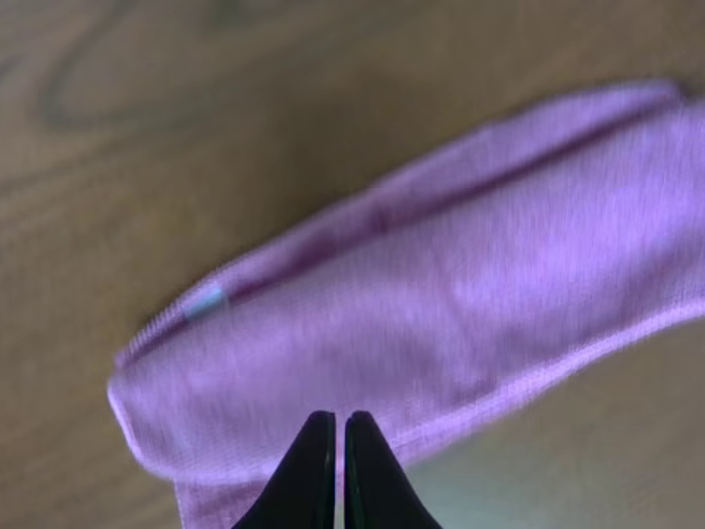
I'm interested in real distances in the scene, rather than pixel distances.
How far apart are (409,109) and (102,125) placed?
15.8 centimetres

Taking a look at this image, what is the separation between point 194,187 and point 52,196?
7.4cm

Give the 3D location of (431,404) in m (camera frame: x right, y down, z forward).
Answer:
(0.031, 0.057, 0.193)

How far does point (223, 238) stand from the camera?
0.757ft

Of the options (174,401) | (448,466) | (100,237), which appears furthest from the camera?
(100,237)

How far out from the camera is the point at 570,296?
0.671ft

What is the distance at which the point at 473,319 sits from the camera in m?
0.21

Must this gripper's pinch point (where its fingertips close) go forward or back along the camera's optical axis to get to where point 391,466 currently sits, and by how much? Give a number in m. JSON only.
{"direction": "back", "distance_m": 0.026}

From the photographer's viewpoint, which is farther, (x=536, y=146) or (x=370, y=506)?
(x=536, y=146)

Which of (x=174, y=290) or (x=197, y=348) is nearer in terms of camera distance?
(x=197, y=348)

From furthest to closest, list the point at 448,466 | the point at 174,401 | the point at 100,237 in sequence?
the point at 100,237 → the point at 448,466 → the point at 174,401

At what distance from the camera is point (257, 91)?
0.24 m

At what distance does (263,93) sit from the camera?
0.795 ft

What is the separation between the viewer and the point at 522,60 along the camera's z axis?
241 mm

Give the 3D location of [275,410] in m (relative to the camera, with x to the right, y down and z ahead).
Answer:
(-0.031, 0.059, 0.190)

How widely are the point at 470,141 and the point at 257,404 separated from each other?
152mm

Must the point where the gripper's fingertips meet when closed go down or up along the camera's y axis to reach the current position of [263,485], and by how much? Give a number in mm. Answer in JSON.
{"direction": "down", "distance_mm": 59}

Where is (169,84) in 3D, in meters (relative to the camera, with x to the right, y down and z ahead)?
(-0.095, -0.094, 0.244)

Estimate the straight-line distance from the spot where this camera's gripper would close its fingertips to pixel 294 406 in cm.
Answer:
10.0

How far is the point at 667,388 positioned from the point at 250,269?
0.20 meters

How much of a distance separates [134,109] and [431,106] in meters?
0.15

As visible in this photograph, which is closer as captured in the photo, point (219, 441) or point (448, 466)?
point (219, 441)

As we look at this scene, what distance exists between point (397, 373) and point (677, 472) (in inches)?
5.21

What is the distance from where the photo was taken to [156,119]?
0.792ft

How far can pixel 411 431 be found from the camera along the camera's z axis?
0.19 m

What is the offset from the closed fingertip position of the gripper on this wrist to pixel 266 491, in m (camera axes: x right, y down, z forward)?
(-0.007, -0.004, -0.033)

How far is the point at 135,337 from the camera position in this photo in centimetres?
22.4
